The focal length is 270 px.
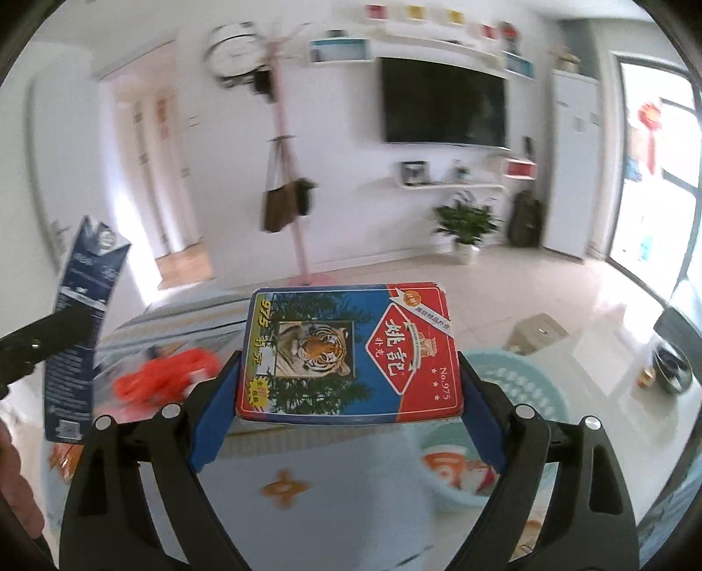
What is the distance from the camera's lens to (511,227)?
206.1 cm

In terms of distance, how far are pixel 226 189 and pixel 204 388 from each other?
179.8cm

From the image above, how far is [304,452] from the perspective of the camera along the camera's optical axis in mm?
212

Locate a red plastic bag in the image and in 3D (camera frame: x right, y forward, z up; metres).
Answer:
[167, 378], at (-0.174, 0.204, -0.088)

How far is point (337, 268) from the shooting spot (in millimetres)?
2005

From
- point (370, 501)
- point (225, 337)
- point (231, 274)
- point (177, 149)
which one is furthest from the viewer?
point (177, 149)

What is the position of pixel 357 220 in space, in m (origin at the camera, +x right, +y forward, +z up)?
(0.053, 1.849, 0.455)

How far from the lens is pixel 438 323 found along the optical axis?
10.5cm

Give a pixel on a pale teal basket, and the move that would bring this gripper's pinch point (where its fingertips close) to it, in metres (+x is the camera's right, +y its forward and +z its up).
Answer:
[527,374], offset (0.291, 0.231, -0.109)

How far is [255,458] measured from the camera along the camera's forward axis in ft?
0.67

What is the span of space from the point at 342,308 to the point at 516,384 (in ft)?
1.40

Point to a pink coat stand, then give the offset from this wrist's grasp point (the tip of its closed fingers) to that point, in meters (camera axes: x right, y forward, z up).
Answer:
(290, 176), offset (-0.340, 1.286, 0.656)

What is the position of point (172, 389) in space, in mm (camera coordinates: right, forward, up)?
(-172, 206, -100)

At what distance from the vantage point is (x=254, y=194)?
63.77 inches

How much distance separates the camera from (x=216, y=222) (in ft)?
5.45

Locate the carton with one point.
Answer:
(72, 388)

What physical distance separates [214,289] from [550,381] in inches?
85.48

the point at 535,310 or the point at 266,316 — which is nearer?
the point at 266,316

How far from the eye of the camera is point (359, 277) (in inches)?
73.90

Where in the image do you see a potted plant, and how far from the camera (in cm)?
[465,220], 173.7 cm

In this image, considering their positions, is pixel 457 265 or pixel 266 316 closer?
pixel 266 316

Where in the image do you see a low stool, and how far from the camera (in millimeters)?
[540,334], 882 millimeters

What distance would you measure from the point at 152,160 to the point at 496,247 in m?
3.73
